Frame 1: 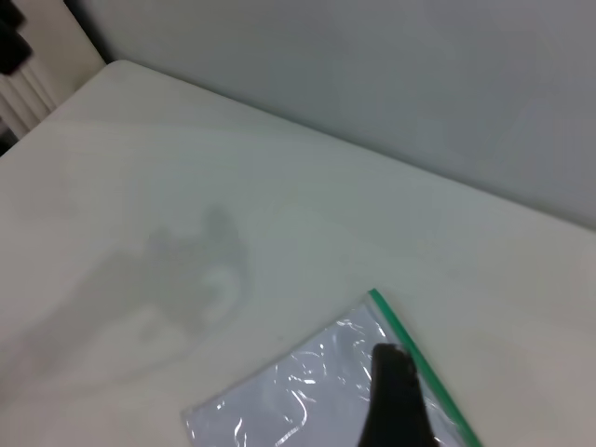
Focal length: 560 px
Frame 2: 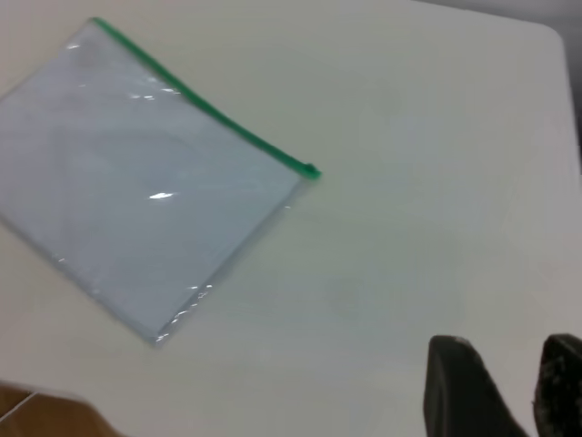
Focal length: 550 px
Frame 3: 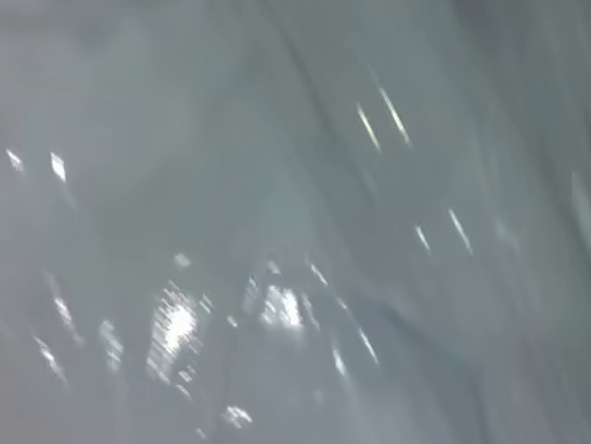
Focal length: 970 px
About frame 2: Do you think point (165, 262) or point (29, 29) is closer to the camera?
point (165, 262)
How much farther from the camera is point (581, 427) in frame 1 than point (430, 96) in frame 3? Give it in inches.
8.4
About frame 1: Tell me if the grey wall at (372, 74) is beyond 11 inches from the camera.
yes
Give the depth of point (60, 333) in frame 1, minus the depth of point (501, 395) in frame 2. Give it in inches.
7.7
